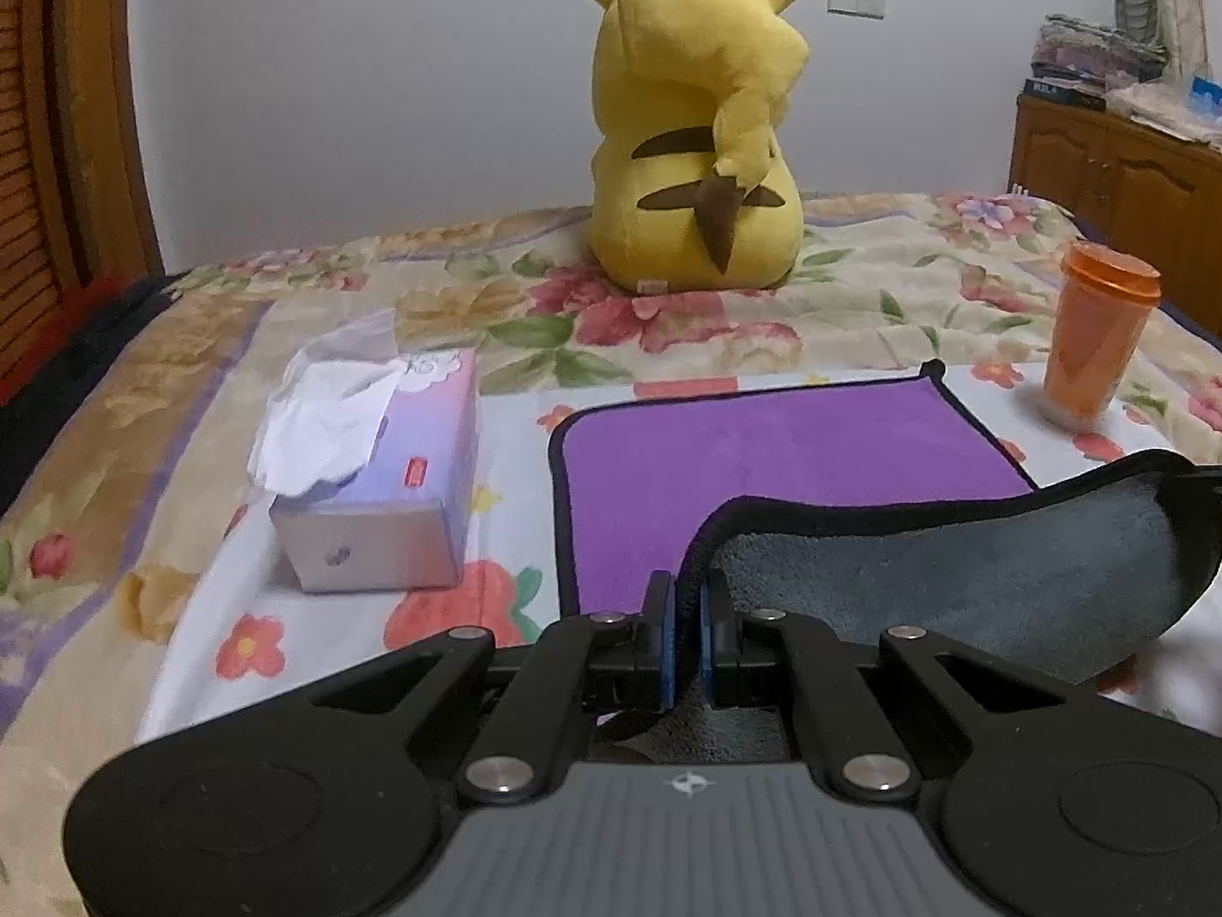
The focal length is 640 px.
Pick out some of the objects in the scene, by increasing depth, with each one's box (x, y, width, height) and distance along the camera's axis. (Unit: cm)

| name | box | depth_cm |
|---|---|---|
| purple tissue box | [270, 350, 207, 242] | 26.8 |
| purple mat | [549, 363, 485, 252] | 36.5 |
| orange cup | [1044, 240, 117, 191] | 37.1 |

